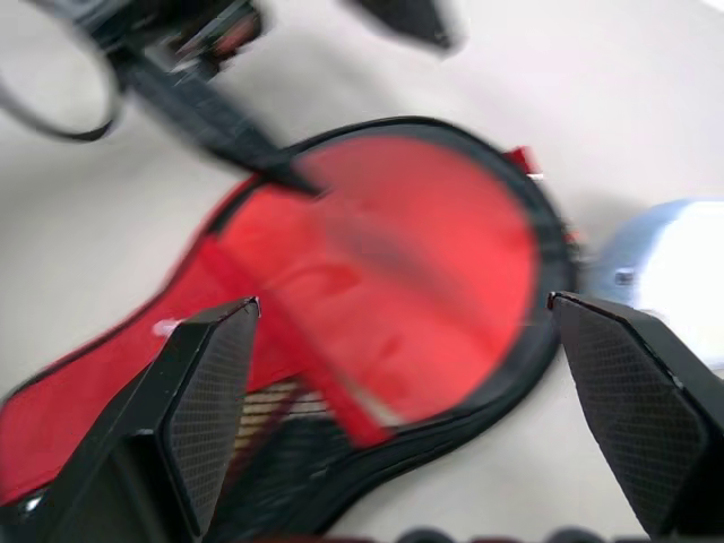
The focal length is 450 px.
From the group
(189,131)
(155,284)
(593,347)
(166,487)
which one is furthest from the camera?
(155,284)

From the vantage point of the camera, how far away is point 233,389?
3.38 inches

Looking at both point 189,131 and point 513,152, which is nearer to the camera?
point 189,131

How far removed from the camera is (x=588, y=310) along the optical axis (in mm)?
89

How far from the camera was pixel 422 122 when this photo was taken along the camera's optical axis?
0.262 metres

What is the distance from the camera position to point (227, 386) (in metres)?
0.083

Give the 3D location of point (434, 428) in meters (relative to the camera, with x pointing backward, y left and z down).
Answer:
(-0.193, -0.034, 0.068)

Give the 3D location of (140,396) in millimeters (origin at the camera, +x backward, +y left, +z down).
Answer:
(-63, 31, 18)

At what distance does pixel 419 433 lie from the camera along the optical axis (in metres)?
0.192

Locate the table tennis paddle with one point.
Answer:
(419,260)

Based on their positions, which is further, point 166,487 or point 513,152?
point 513,152

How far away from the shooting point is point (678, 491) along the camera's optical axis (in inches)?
2.49

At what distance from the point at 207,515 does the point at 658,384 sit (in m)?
0.073

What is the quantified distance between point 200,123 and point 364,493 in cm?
15.7

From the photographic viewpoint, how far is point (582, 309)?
0.091 meters

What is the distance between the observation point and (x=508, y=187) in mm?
251

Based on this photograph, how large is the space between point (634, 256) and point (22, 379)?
0.287 meters

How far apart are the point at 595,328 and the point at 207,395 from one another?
0.072m
